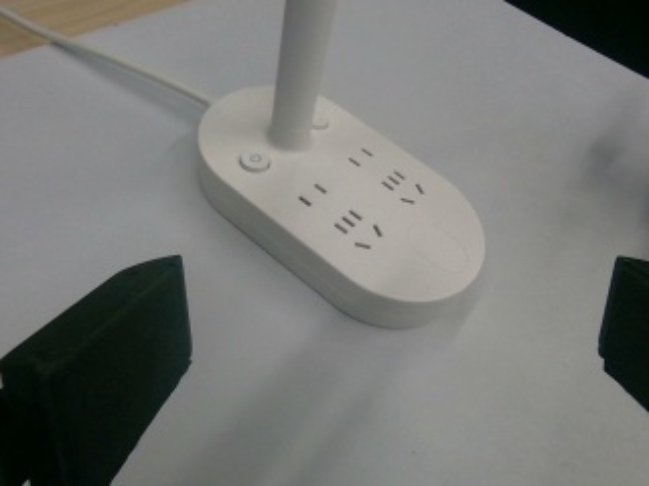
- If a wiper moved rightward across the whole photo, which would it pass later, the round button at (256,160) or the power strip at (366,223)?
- the power strip
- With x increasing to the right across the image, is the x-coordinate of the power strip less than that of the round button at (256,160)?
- no
